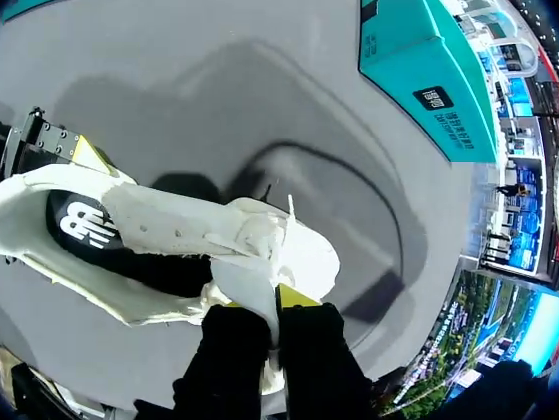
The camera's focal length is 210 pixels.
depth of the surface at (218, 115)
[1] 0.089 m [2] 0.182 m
2

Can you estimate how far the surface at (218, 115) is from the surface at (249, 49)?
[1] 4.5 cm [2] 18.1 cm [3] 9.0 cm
3

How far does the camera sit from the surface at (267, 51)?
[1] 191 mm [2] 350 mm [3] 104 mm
1

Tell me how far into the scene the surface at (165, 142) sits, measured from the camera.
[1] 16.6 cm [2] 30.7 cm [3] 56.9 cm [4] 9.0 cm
1

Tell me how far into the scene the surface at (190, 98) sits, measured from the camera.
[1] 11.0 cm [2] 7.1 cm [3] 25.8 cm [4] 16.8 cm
4

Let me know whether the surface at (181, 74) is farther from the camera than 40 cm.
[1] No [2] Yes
1

